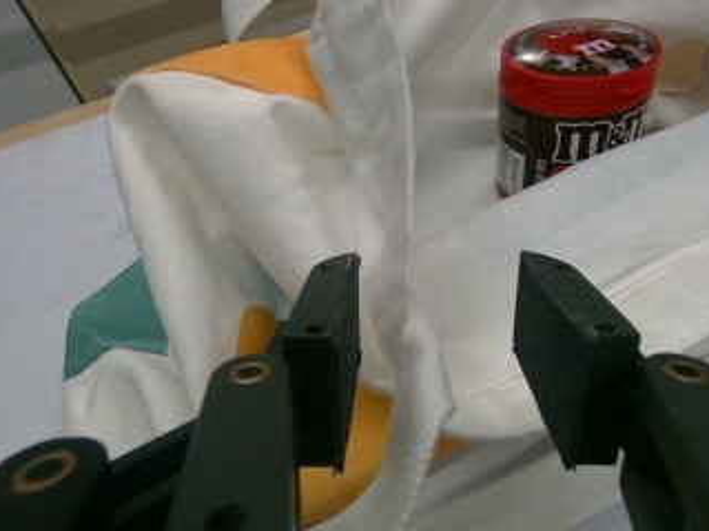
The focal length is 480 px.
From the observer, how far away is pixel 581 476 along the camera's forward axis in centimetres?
14.4

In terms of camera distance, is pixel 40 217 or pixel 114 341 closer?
pixel 114 341

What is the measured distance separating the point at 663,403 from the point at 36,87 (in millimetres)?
1454

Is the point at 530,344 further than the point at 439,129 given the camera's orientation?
No

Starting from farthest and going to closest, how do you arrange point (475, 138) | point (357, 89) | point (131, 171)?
point (475, 138) > point (131, 171) > point (357, 89)

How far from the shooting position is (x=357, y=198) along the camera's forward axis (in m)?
0.143

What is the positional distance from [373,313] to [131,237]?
197 mm

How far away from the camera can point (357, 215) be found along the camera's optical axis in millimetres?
141

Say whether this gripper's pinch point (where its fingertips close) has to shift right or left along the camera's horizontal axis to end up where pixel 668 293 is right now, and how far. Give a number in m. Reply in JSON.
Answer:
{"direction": "right", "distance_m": 0.066}

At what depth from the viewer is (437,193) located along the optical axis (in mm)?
255

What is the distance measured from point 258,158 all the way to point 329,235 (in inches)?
1.14

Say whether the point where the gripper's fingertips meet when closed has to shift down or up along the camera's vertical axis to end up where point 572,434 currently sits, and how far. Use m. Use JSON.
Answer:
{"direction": "down", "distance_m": 0.019}

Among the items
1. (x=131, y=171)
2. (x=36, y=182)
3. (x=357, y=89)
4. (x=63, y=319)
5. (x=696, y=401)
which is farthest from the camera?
(x=36, y=182)

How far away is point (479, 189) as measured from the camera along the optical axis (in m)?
0.251

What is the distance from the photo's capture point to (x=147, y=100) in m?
0.141

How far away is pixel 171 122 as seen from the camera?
0.139m

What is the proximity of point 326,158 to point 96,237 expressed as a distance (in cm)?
19.2

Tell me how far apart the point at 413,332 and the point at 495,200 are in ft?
0.506

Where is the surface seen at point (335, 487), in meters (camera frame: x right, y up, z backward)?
(-0.004, -0.053, -0.114)

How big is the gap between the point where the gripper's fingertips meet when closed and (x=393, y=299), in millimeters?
11

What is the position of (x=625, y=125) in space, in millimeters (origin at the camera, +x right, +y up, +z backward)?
(109, 57, -185)

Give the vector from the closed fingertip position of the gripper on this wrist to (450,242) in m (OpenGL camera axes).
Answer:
(0.018, 0.016, -0.066)

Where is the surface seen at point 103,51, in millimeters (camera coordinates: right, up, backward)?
(-618, 528, -1229)

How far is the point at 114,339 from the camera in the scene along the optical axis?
19.3cm

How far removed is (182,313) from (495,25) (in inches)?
8.96

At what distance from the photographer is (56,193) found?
1.072 feet

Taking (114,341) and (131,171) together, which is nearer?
(131,171)
